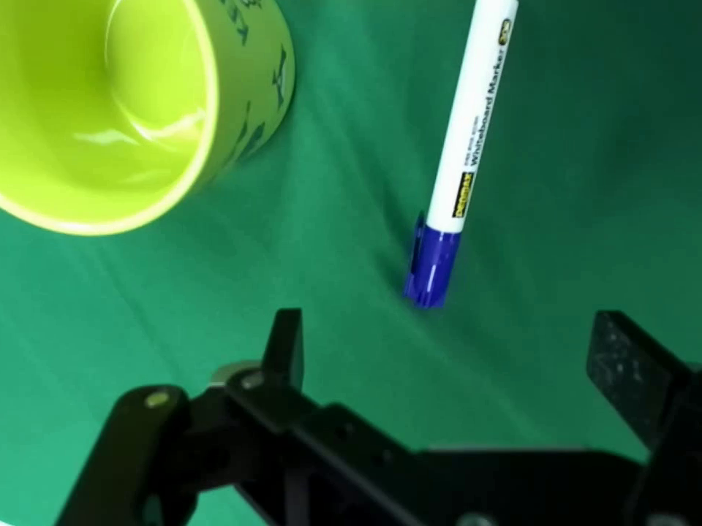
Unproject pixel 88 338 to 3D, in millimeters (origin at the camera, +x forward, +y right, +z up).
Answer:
(283, -139, -40)

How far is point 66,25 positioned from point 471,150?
0.157 metres

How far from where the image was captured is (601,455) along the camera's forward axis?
0.095m

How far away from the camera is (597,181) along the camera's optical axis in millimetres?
223

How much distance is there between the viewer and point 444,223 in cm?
22.5

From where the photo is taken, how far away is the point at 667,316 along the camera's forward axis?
0.793 ft

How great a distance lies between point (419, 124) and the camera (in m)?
0.223

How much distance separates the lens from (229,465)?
11.5 cm

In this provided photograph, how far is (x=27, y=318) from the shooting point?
0.283 m

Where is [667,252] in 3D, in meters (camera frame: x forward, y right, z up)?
(0.231, 0.136, 0.005)

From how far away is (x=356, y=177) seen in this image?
23.4 centimetres

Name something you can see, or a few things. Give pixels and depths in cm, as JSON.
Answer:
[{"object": "cup", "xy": [251, 96], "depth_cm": 16.2}, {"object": "marker", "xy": [467, 139], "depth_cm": 21.2}]

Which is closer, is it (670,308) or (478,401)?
(670,308)

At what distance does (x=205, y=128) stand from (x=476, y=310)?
0.159 metres

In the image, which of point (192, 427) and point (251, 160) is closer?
point (192, 427)

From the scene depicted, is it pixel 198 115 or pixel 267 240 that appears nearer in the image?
pixel 198 115

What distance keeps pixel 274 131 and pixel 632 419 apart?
0.171 metres

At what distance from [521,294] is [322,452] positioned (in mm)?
180
